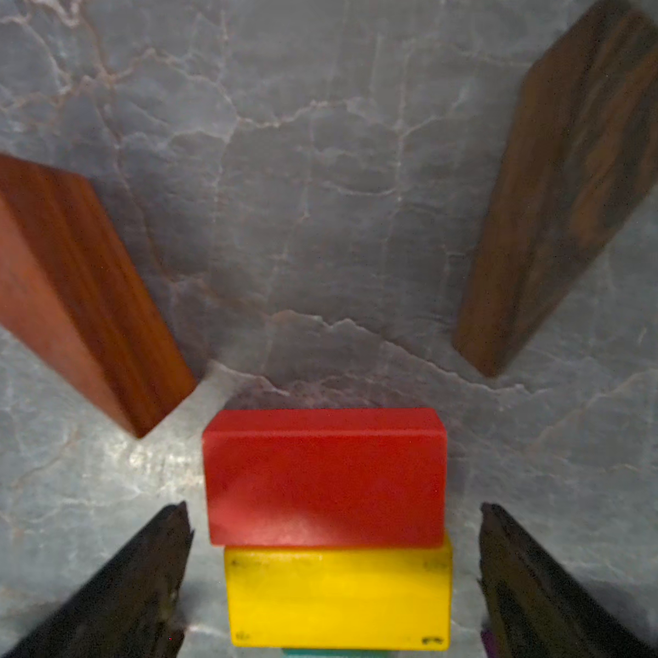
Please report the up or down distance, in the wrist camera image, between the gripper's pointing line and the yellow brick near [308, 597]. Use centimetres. 1.4 cm down
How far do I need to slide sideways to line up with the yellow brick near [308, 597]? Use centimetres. 0.5 cm to the left
